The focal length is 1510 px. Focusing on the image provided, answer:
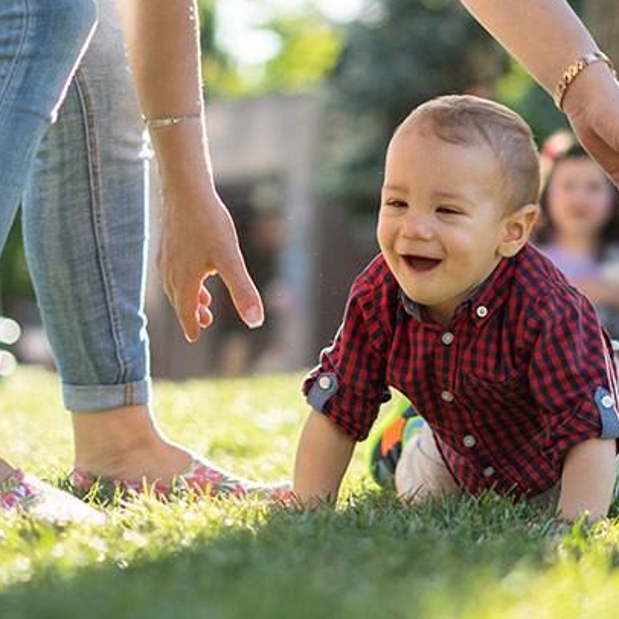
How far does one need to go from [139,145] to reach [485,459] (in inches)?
35.8

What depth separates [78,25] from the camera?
93.2 inches

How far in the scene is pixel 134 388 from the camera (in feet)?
9.74

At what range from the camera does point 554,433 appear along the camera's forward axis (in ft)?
8.86

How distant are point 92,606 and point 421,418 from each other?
1764 mm

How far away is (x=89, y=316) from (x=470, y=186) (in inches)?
30.3

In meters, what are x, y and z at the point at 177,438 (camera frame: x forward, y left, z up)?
(4.29, 0.37, -0.36)

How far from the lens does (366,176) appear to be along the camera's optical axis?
2054 centimetres

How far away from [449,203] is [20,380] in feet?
20.2

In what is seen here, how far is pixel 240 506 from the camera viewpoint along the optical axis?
2463 millimetres

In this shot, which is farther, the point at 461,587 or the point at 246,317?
the point at 246,317

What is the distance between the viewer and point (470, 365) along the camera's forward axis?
2.77 m

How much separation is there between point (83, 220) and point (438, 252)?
685 mm

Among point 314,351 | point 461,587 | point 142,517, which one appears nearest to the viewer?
point 461,587

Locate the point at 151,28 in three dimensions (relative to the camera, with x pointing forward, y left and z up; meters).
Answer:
(2.43, 0.25, 0.45)

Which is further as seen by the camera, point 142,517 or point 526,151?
point 526,151

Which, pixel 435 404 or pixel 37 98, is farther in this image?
pixel 435 404

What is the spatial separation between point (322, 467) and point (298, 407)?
267cm

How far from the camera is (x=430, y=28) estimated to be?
20145 mm

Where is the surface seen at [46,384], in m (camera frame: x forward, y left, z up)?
(7.57, 1.30, -0.37)

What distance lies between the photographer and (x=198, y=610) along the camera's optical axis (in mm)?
1529

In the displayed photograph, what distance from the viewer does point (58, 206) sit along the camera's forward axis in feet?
9.41

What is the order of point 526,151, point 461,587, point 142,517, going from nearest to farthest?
point 461,587
point 142,517
point 526,151
